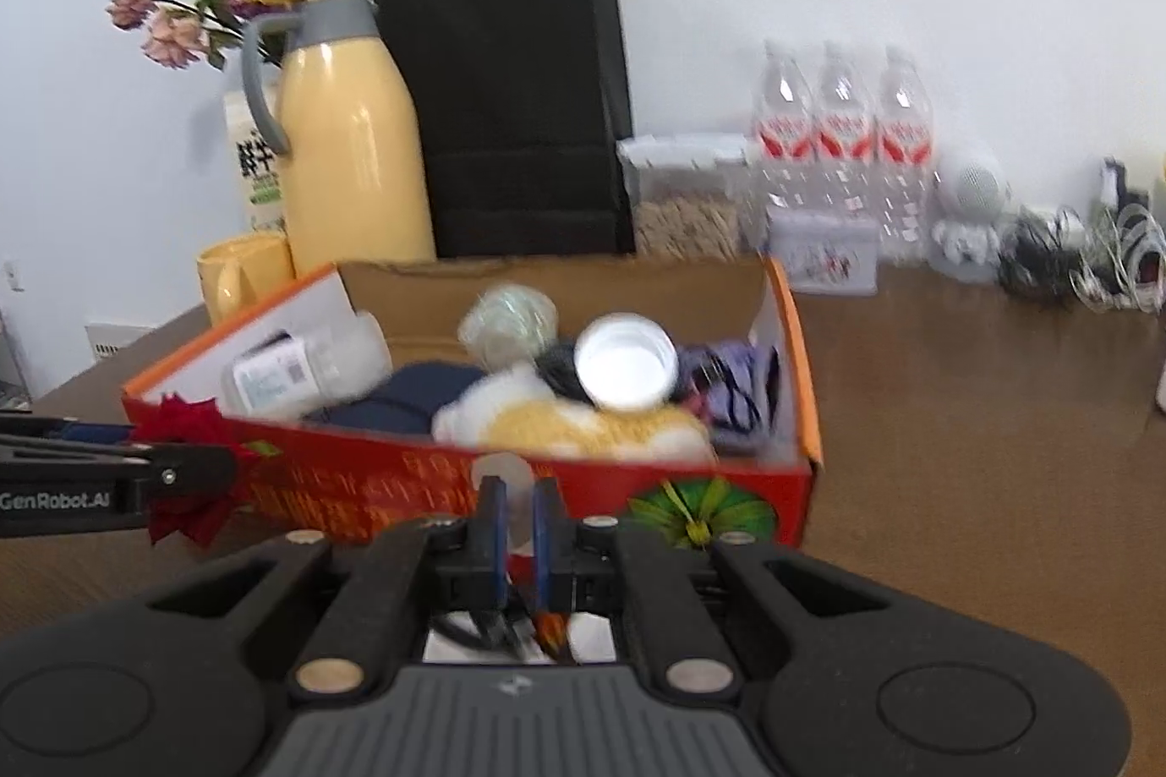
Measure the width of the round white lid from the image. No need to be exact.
Best guess: 4 cm.

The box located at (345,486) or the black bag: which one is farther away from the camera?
I'd go with the black bag.

